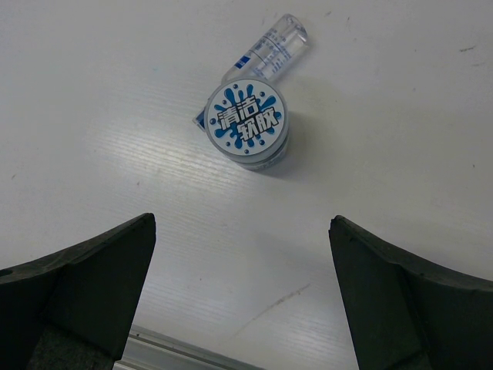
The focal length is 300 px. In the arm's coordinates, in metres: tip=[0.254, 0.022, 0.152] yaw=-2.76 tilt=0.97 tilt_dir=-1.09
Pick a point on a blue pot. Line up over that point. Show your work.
Blue pot: at (246, 123)
Spot straight below the gripper: (268, 217)
Offset right in the picture ≈ -0.009 m
Offset up in the picture ≈ 0.071 m
Picture right, in the arm's axes = (cos(yaw), sin(yaw)) = (cos(-2.76), sin(-2.76)) = (-0.928, -0.372)
Picture up, in the arm's axes = (-sin(yaw), cos(yaw)) = (0.372, -0.928)
Move = offset right × picture right + offset up × picture up = -0.009 × (-0.928, -0.372) + 0.071 × (0.372, -0.928) = (0.035, -0.063) m
New position = tip + move = (0.254, 0.022) + (0.035, -0.063) = (0.289, -0.041) m
Distance to move = √(0.035² + (-0.063)²) = 0.072 m
Lined up already (within 0.02 m)? 0.072 ≥ 0.02, so no
